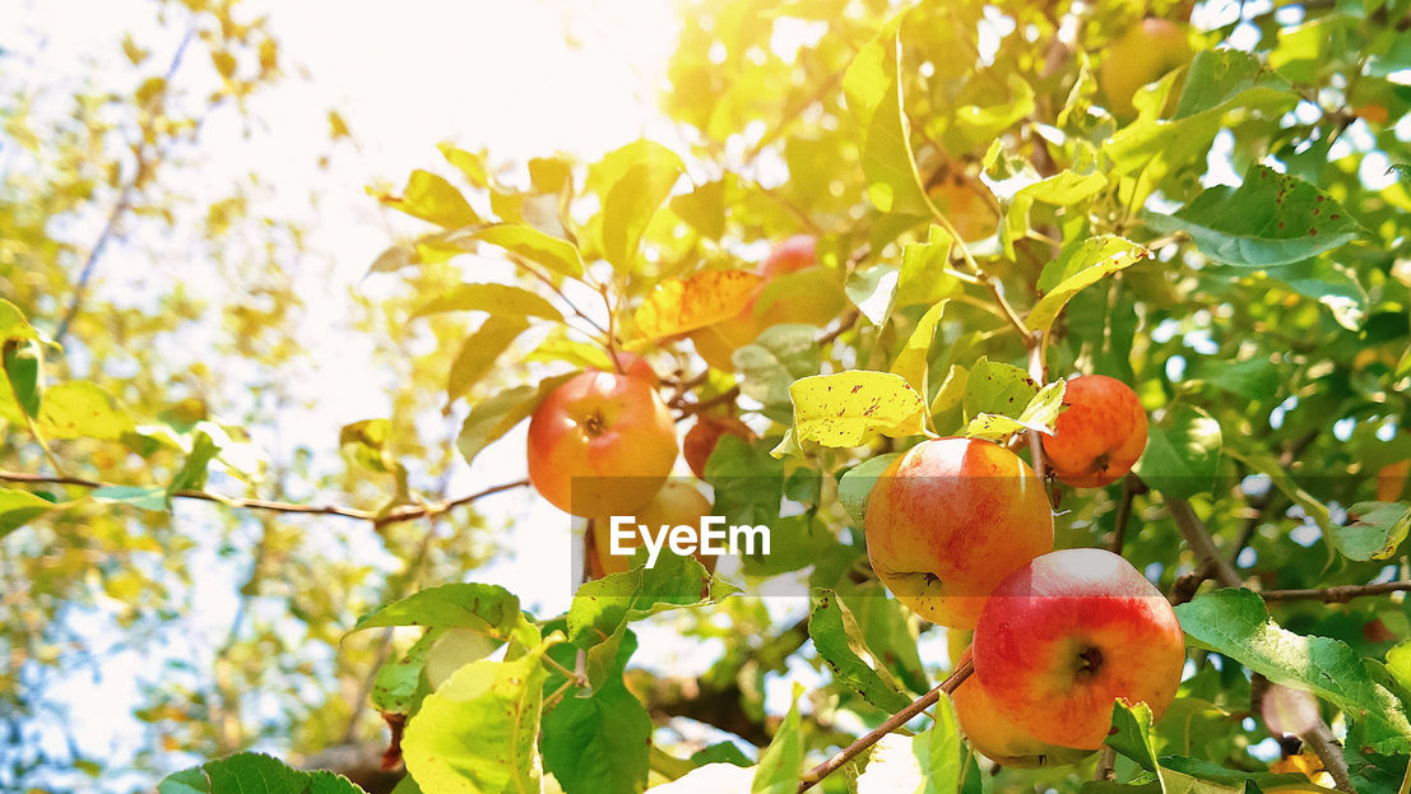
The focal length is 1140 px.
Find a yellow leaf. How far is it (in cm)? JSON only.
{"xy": [855, 407], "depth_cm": 37.7}
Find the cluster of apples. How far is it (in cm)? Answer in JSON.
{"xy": [1030, 585], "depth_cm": 38.3}
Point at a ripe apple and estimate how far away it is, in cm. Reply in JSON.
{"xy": [1076, 648], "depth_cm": 37.7}
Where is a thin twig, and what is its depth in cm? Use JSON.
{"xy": [820, 772], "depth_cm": 36.0}
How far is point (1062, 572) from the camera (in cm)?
38.4
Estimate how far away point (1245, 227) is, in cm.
48.3
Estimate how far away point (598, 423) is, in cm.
56.5
